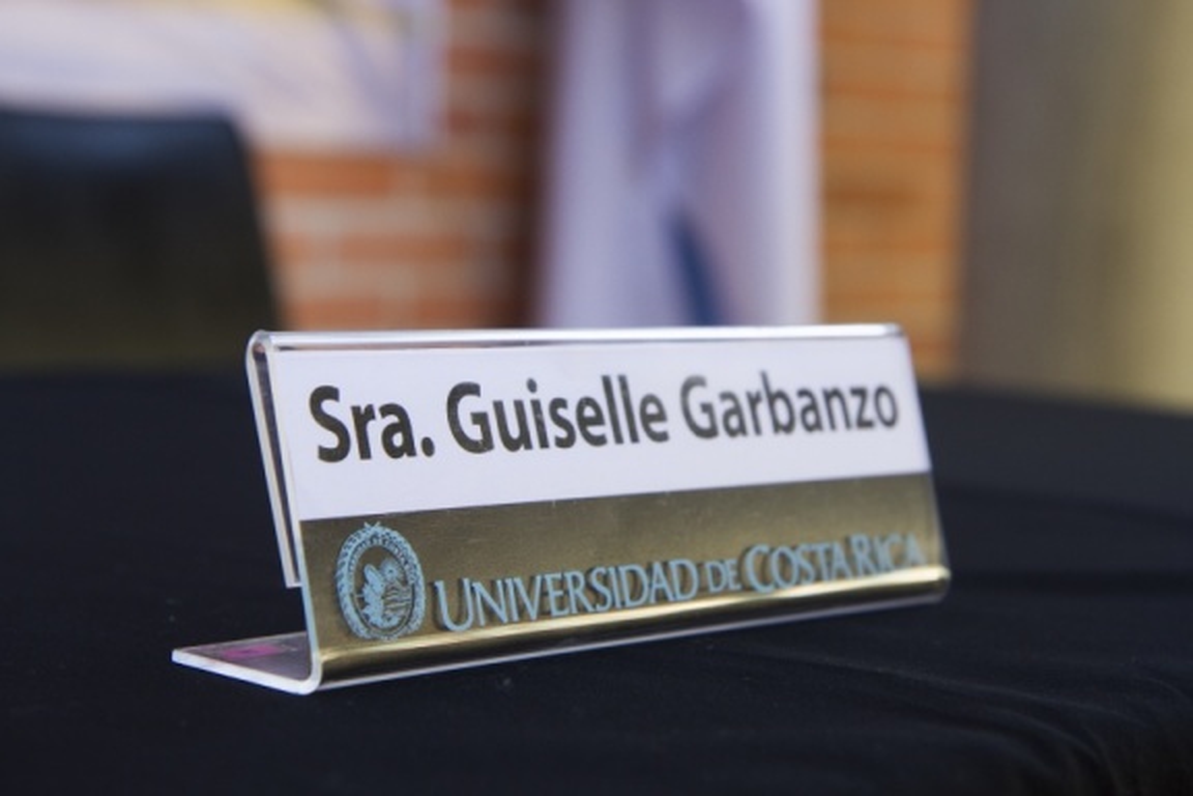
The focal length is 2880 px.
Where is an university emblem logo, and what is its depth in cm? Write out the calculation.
Pixel: (380, 585)
Opposite edges: (367, 523), (392, 639)
Span in pixels = sqrt((392 - 367)^2 + (639 - 523)^2) = 119 px
Actual span: about 3.6 cm
Distance = focal length * actual span / span in pixels = 2880 * 3.6 / 119 = 87.1 cm
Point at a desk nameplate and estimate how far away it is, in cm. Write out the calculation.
Pixel: (578, 490)
Opposite edges: (280, 515), (926, 465)
Span in pixels = sqrt((926 - 280)^2 + (515 - 465)^2) = 648 px
Actual span: about 20.8 cm
Distance = focal length * actual span / span in pixels = 2880 * 20.8 / 648 = 92.4 cm
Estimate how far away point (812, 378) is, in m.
1.017
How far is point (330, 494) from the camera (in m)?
0.862
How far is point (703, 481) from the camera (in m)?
0.966
